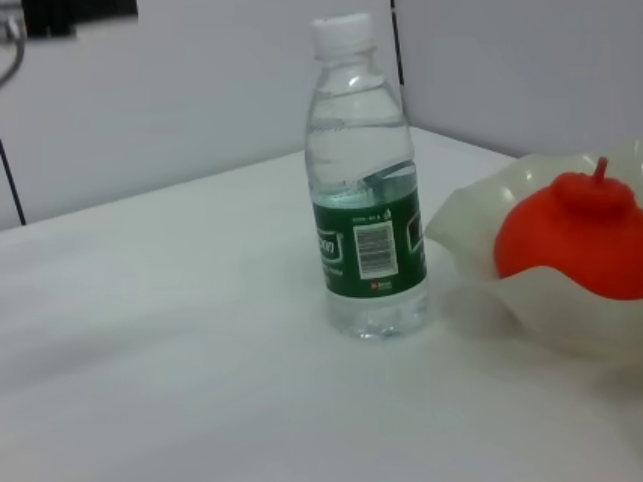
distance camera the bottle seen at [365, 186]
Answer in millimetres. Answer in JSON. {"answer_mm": 485}
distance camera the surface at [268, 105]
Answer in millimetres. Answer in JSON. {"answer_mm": 915}
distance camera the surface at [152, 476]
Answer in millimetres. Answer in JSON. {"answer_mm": 426}
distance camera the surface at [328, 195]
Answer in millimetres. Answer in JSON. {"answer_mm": 493}
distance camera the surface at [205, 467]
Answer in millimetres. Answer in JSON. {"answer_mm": 427}
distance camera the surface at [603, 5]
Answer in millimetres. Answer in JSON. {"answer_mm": 669}
